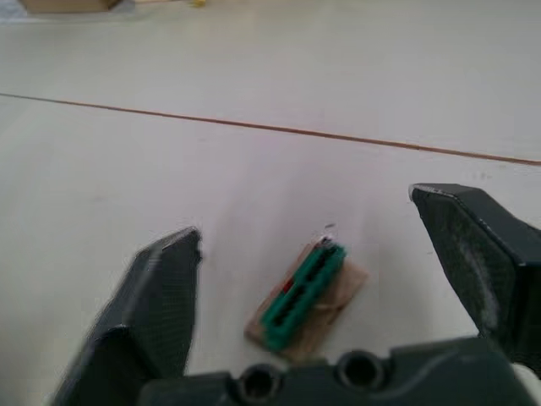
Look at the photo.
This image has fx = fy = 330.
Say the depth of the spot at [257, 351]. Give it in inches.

Around 4.9 in.

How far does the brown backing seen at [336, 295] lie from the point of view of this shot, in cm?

Around 12.7 cm.

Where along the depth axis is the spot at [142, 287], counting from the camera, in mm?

Around 68 mm.

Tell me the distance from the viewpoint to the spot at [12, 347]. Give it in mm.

Around 129 mm.

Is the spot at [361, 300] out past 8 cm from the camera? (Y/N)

Y.

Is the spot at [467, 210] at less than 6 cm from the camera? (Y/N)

N.

